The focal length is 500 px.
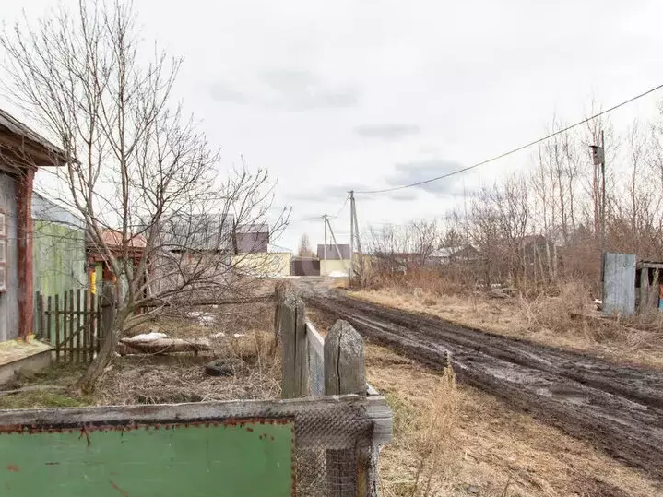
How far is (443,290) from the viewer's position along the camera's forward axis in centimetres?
2388

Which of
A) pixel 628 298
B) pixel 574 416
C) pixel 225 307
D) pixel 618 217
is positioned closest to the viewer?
pixel 574 416

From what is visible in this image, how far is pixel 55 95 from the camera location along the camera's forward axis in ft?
18.0

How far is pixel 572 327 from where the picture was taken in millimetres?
12854

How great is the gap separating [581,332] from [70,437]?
42.0ft

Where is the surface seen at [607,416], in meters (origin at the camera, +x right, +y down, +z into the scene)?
(3.27, 2.02, 6.34)

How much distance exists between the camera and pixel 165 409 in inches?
62.6

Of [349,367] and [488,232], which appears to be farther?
[488,232]

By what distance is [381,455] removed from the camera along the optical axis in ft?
14.8

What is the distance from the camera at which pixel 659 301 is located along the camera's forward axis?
14907mm

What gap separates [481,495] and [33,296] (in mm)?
6731

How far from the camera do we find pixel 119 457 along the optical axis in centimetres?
158

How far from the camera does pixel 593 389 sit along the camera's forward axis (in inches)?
300

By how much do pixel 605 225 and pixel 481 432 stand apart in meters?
18.7

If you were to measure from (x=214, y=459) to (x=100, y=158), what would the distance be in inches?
201

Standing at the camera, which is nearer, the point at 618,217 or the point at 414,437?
the point at 414,437

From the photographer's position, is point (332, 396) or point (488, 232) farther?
point (488, 232)

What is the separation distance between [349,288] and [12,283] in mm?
27192

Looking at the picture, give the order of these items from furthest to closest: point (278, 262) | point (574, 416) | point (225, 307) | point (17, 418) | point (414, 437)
1. point (225, 307)
2. point (278, 262)
3. point (574, 416)
4. point (414, 437)
5. point (17, 418)

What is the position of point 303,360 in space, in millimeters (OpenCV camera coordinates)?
(-254, 984, 4371)

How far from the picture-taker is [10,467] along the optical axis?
4.97 feet

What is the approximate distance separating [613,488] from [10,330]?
7.32m

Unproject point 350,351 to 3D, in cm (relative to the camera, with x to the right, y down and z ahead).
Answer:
(7, 41, 198)
